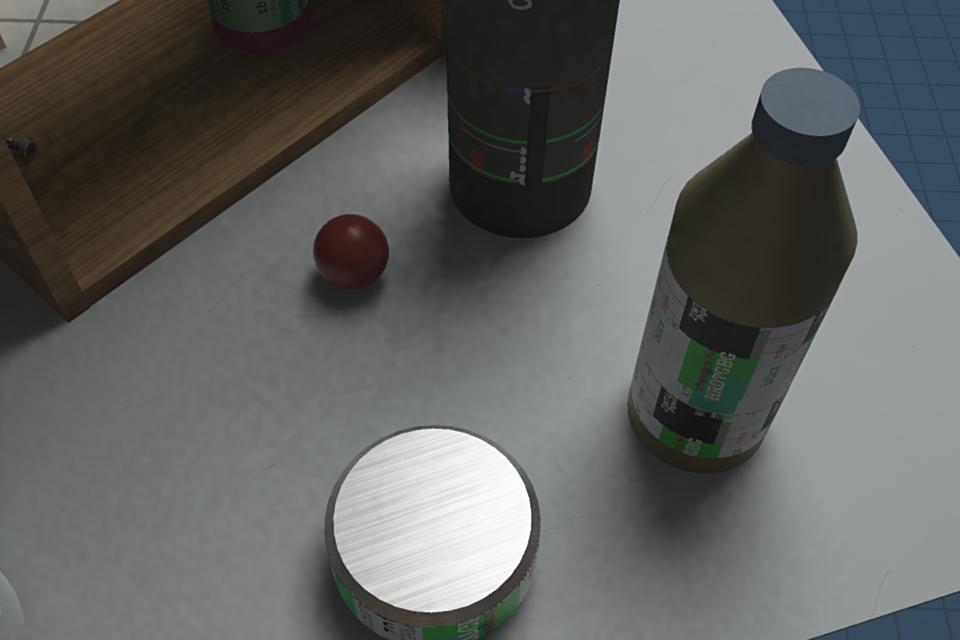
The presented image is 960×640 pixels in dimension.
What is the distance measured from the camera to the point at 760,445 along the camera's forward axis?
18.04 inches

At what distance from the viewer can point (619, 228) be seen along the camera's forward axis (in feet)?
1.749

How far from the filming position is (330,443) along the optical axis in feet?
1.508

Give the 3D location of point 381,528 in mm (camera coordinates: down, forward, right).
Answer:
(81, 399, -38)

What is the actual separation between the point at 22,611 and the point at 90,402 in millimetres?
99

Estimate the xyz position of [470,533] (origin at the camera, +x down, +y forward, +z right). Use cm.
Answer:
(8.2, 39.8, -0.4)

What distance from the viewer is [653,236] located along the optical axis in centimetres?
53.0

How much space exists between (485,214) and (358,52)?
141mm

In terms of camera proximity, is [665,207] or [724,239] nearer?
[724,239]

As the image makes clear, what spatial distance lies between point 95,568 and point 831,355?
1.123 feet

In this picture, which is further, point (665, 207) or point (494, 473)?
point (665, 207)

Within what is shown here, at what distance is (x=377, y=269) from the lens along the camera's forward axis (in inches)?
19.30

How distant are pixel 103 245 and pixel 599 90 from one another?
9.90 inches

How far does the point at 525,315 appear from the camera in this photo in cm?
50.1

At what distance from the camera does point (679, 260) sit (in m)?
0.364

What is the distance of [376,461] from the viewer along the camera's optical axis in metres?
0.416

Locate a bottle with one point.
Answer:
(747,278)

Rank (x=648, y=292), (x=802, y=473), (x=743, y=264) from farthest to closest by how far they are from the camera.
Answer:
(x=648, y=292)
(x=802, y=473)
(x=743, y=264)
